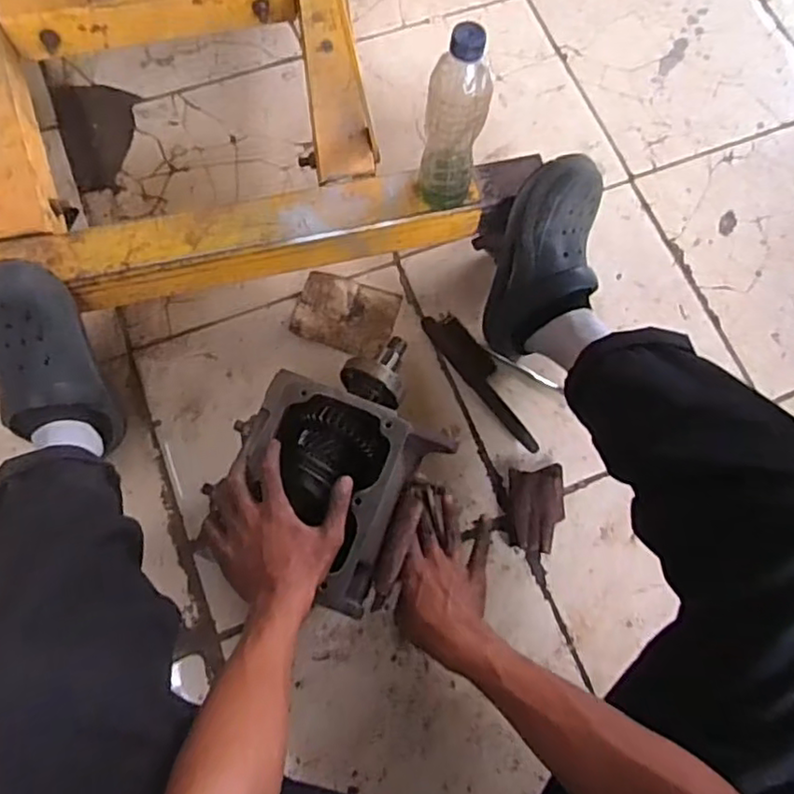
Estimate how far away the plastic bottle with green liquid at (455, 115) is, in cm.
68.9
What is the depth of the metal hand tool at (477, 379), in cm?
88.2
